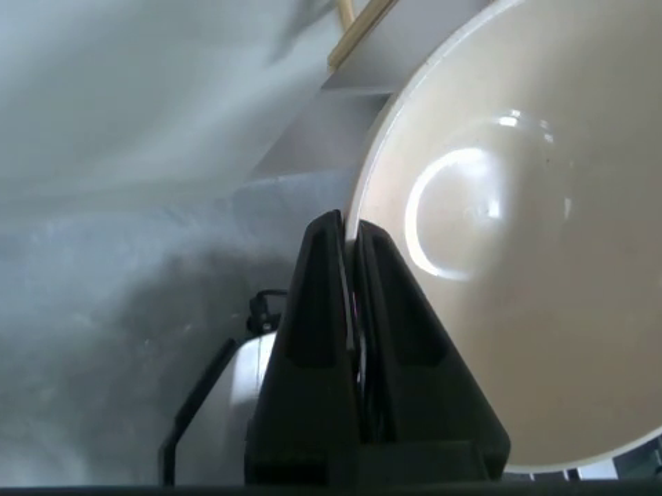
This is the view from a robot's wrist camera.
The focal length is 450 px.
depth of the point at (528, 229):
19.9 centimetres
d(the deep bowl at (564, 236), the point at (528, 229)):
1.5 centimetres
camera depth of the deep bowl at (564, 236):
19.7 centimetres
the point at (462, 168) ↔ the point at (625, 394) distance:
10.9 centimetres
